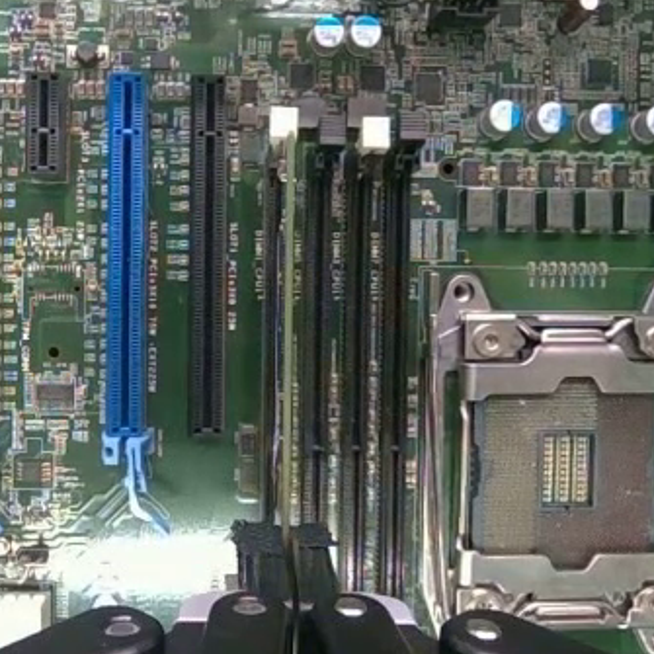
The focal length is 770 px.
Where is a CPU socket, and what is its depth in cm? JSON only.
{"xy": [569, 475], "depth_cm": 20.2}
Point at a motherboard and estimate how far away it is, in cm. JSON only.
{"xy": [129, 245], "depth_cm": 19.4}
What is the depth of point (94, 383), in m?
0.200
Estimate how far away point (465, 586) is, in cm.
20.0
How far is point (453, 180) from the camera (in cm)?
20.2
